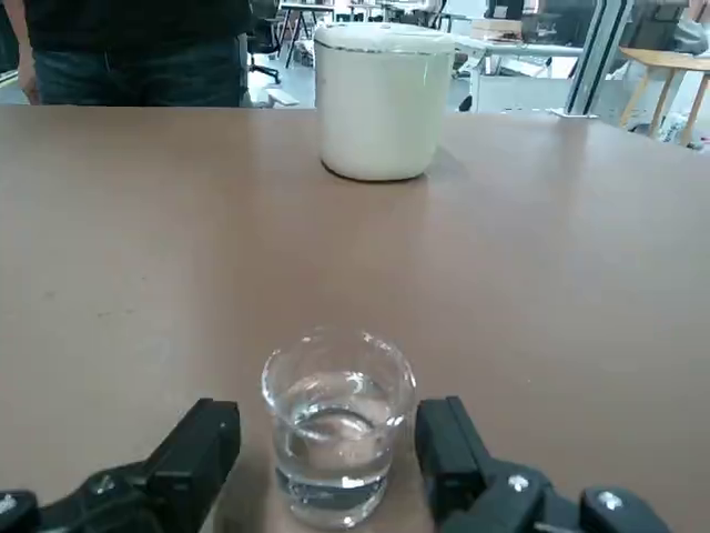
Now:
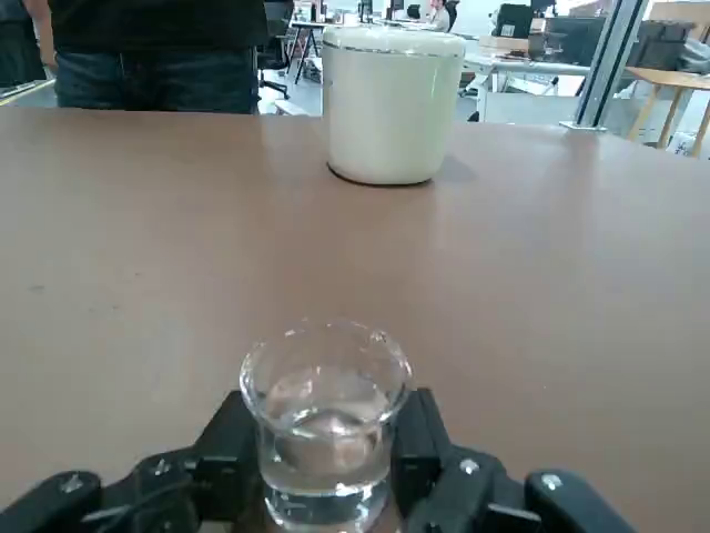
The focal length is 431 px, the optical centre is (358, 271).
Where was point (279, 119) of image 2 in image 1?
[271, 113]
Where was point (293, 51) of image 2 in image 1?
[283, 34]
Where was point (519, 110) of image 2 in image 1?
[513, 92]
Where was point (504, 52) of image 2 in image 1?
[496, 35]
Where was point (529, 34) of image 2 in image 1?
[522, 15]
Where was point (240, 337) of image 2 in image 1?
[245, 338]
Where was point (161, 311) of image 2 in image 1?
[168, 315]
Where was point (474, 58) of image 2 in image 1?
[467, 41]
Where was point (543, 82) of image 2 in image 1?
[536, 63]
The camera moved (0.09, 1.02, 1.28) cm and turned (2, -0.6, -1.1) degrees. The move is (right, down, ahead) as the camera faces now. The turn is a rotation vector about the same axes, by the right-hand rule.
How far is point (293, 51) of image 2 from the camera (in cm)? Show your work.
Same point in image 1: (283, 34)
Lens distortion: small
Without the rotation = (283, 34) rotated by (-2, 0.6, 1.1) degrees = (293, 52)
Disparity in y = 52 - 51 = 1 px, too small to triangulate
Depth ~ 516.7 cm
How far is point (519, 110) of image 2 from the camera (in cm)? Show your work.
Same point in image 1: (513, 92)
Lens distortion: small
Without the rotation = (513, 92) rotated by (-2, 0.6, 1.1) degrees = (519, 112)
Disparity in y = 112 - 110 = 2 px, too small to triangulate
Depth ~ 251.5 cm
